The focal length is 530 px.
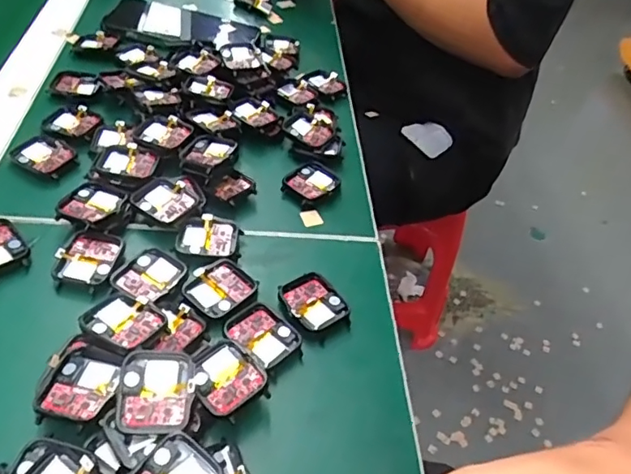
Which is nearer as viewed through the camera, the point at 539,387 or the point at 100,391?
the point at 100,391

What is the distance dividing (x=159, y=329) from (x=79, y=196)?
0.130 meters

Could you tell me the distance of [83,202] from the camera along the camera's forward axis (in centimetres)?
37.8

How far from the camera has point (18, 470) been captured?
25.0 cm

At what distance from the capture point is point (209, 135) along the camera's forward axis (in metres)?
0.438

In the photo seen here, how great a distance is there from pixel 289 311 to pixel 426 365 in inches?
35.93

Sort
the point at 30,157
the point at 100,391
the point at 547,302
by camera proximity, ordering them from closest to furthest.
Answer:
1. the point at 100,391
2. the point at 30,157
3. the point at 547,302

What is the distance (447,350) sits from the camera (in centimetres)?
122.4

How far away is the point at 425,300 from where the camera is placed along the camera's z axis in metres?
1.163

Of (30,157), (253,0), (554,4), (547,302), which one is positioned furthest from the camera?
(547,302)

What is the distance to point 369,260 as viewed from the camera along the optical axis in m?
0.402

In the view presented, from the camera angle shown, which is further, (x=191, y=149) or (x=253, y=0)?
(x=253, y=0)

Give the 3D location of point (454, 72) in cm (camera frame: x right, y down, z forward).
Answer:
(18.0, -21.3, 69.0)

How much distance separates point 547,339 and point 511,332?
0.093 metres

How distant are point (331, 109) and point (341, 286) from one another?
21.6cm

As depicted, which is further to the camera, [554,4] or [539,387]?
[539,387]

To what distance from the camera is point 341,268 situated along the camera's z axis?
15.34 inches

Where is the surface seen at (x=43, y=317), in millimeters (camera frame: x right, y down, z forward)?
(-171, 51, 334)

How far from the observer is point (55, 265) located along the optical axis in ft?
1.135

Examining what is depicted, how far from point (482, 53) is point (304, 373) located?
1.565 feet

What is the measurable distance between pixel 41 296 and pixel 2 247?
46 millimetres

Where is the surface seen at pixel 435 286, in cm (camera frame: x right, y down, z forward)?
(26.1, 10.9, 116.3)

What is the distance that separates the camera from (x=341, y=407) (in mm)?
322
